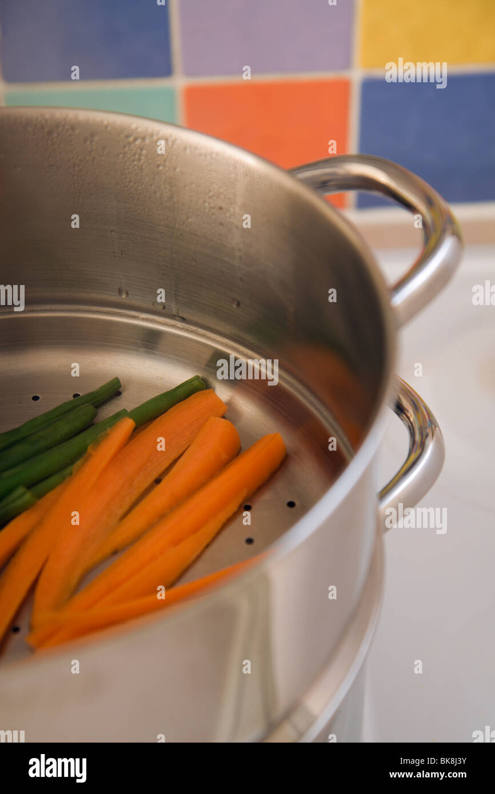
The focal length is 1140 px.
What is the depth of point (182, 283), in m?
0.513
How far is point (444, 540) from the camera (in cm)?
58.2
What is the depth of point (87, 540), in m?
0.448
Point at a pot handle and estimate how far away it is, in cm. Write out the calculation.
Location: (411, 199)
Edge pixels: (344, 154), (446, 283)
Apparent span = sqrt((446 - 344)^2 + (283 - 154)^2) = 164 px
Real span: about 6.1 cm
Distance from the camera = focal length * real span / apparent span = 1140 * 6.1 / 164 = 42.4 cm
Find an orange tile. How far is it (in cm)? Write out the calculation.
Location: (274, 117)
Edge pixels: (185, 106), (347, 127)
Apparent span = sqrt((347 - 185)^2 + (127 - 106)^2) = 163 px
Real span: about 9.0 cm
Distance from the camera = focal length * real span / apparent span = 1140 * 9.0 / 163 = 62.9 cm
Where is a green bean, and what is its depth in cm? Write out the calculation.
Location: (165, 401)
Edge pixels: (131, 418), (202, 380)
Apparent span = sqrt((202 - 131)^2 + (418 - 380)^2) = 81 px
Real span: about 3.5 cm
Distance from the camera = focal length * real span / apparent span = 1140 * 3.5 / 81 = 49.3 cm
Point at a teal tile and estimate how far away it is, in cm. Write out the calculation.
Location: (103, 100)
Edge pixels: (5, 93), (175, 103)
Apparent span = sqrt((175 - 5)^2 + (103 - 93)^2) = 170 px
Real span: about 9.2 cm
Distance from the camera = focal length * real span / apparent span = 1140 * 9.2 / 170 = 61.7 cm
